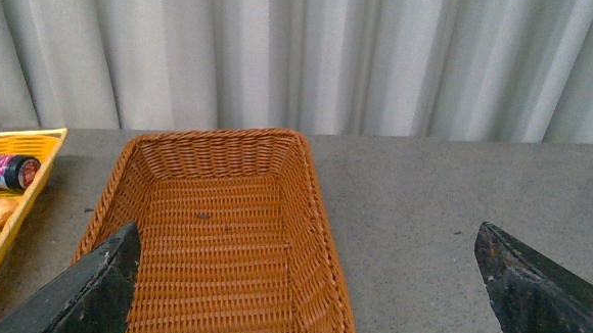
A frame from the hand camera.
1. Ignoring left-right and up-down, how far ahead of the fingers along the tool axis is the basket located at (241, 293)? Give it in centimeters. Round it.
20 centimeters
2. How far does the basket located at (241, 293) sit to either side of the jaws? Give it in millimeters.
Left 33 millimeters
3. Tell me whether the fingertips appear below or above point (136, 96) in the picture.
Below
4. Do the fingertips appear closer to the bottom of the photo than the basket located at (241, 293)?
No
